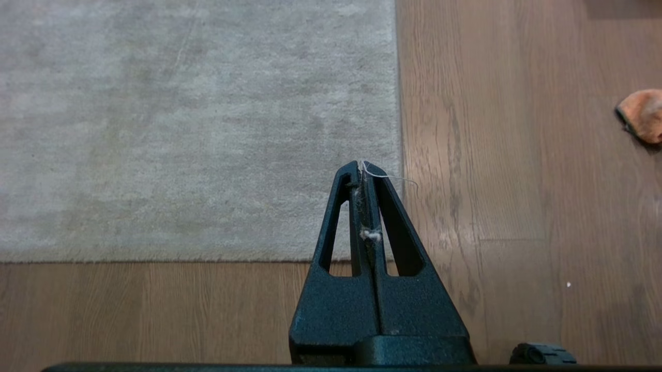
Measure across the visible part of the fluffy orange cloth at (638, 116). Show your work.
Physical size ≈ 9.4 cm
Opposite edges: (638, 91), (638, 138)
Size in the image = 138 − 91 = 47 px
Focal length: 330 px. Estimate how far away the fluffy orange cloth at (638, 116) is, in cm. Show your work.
Distance = focal length × physical size / size in the image = 330 × 9.4 / 47 = 66.0 cm
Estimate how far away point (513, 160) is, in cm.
66.9
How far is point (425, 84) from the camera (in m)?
0.708
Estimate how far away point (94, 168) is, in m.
0.675
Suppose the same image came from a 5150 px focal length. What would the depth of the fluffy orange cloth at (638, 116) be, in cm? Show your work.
Distance = focal length × physical size / size in the image = 5150 × 9.4 / 47 = 1030.0 cm
